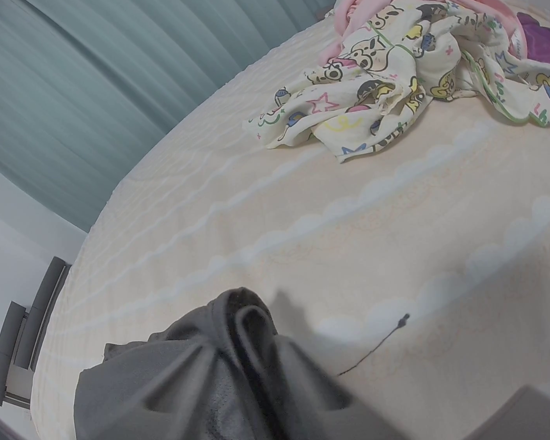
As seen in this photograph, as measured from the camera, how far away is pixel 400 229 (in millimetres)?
113

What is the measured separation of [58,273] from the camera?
4.275ft

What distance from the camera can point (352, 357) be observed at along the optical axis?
8.6 cm

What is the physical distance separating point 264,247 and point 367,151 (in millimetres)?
111

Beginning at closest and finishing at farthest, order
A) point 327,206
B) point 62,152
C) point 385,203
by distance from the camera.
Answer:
point 385,203, point 327,206, point 62,152

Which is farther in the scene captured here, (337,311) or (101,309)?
(101,309)

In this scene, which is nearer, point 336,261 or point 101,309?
point 336,261

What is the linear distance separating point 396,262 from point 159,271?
0.24 meters

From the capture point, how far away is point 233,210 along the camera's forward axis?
0.21 meters

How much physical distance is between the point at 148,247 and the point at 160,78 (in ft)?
4.40

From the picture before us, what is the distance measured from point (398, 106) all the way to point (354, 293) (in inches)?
6.00

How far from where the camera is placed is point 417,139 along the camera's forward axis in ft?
0.47

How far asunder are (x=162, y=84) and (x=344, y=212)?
58.94 inches

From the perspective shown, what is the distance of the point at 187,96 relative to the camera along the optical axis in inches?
45.92

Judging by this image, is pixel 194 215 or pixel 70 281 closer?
pixel 194 215

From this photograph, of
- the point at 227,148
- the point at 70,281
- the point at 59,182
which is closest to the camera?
the point at 227,148

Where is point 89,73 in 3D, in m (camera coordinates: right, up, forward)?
(-1.183, 1.036, 0.836)

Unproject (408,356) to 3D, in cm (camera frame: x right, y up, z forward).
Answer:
(6.4, -6.0, 7.4)

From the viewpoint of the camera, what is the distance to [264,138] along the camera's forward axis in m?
0.23

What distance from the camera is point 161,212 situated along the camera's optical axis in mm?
322

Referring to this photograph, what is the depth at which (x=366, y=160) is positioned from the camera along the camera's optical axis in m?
0.16

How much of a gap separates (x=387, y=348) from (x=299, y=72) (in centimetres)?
46.8

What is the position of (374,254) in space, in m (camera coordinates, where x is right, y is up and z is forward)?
(0.058, -0.019, 0.113)
